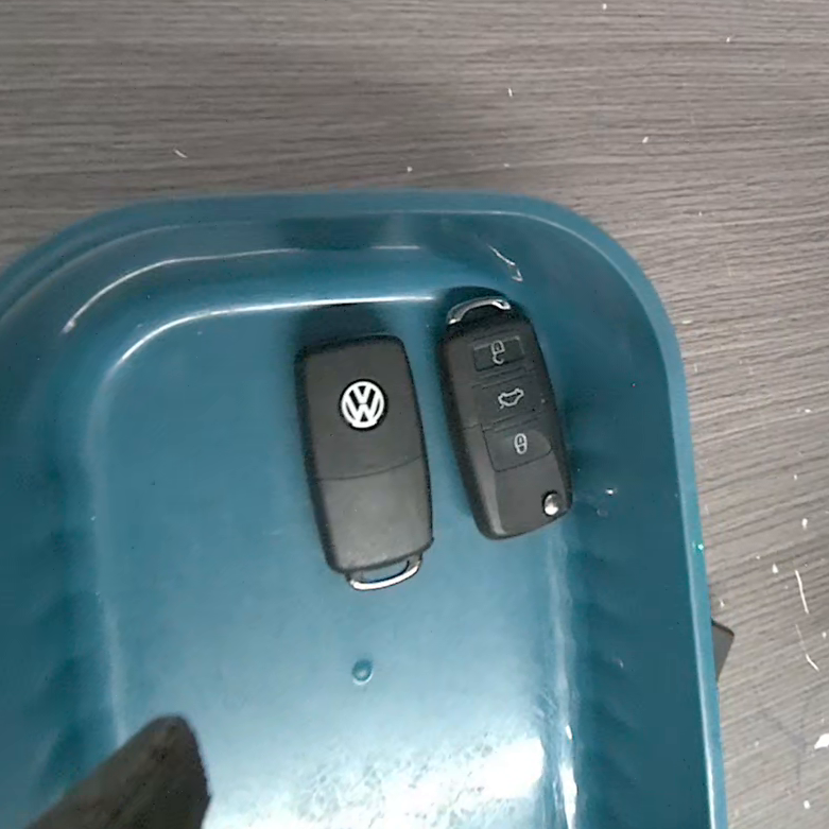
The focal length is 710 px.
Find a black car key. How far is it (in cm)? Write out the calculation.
Pixel: (362, 425)
Endpoints: (310, 472), (424, 456)
Apparent size = √((424 − 310)² + (472 − 456)²) = 115 px
Physical size ≈ 3.1 cm
Depth = focal length × physical size ÷ apparent size = 710 × 3.1 ÷ 115 = 19.1 cm
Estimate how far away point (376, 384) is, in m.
0.199
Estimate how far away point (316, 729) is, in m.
0.208
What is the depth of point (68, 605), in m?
0.179
